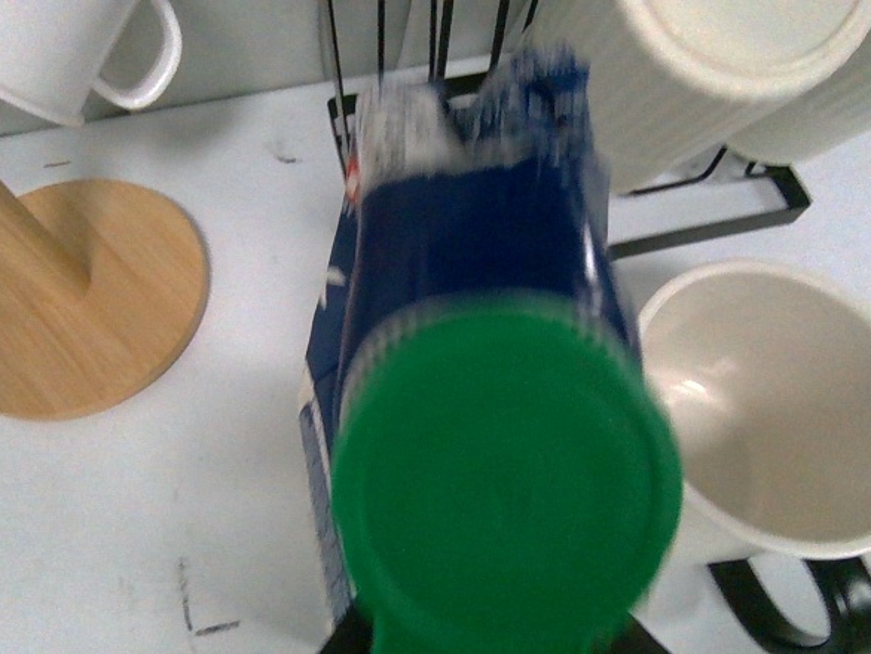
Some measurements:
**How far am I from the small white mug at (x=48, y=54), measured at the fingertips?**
Distance is 7.0 inches.

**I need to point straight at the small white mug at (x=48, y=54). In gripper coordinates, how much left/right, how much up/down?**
It's 4.5 inches to the left and 2.5 inches up.

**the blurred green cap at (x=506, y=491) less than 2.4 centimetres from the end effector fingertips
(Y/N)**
N

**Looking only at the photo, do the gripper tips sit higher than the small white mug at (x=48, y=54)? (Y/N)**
N.

